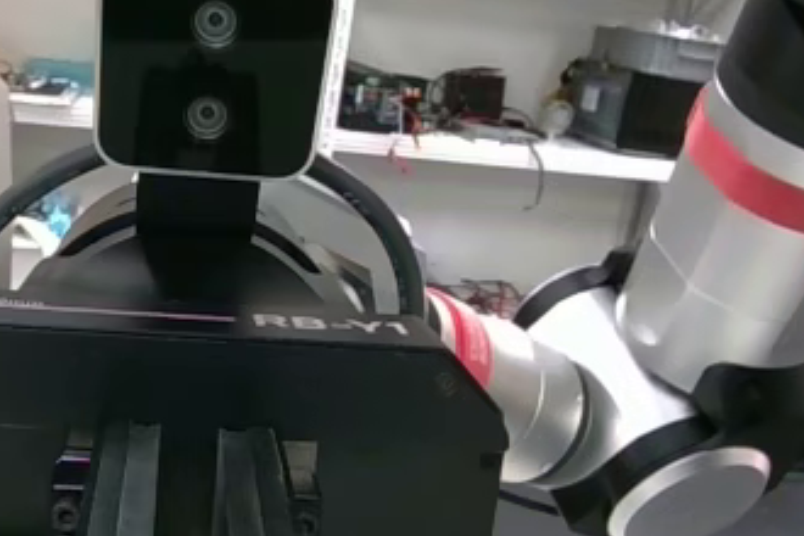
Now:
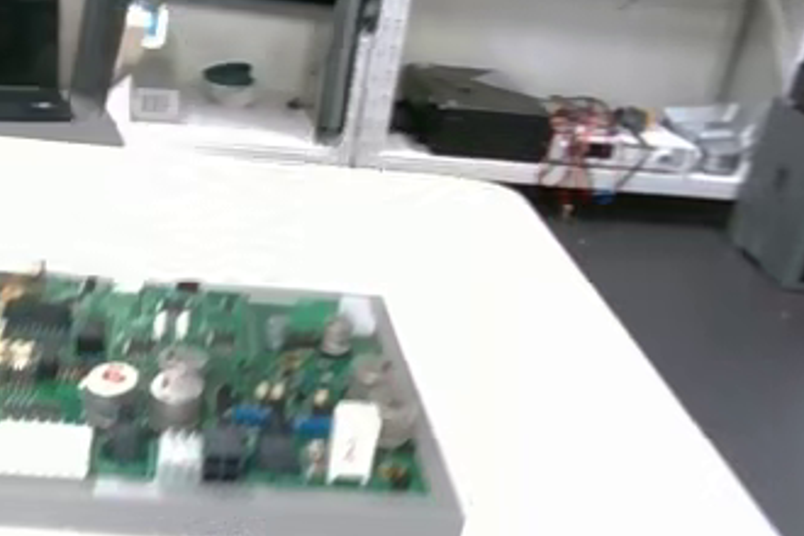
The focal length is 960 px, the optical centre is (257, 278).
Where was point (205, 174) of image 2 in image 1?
hidden
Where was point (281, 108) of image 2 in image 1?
hidden
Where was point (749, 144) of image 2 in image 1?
hidden
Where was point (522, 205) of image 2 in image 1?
hidden
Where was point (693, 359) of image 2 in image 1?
out of view
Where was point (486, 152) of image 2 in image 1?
hidden
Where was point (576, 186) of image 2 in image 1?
hidden
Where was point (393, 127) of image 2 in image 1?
hidden
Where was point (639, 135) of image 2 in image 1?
hidden
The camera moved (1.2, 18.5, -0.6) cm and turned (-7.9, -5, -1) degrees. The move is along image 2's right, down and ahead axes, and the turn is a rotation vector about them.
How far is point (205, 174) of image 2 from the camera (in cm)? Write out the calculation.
In image 1: hidden, so can't triangulate
Estimated depth ~ 102.1 cm
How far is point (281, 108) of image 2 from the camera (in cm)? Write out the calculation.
In image 1: hidden, so can't triangulate
Estimated depth ~ 302.8 cm
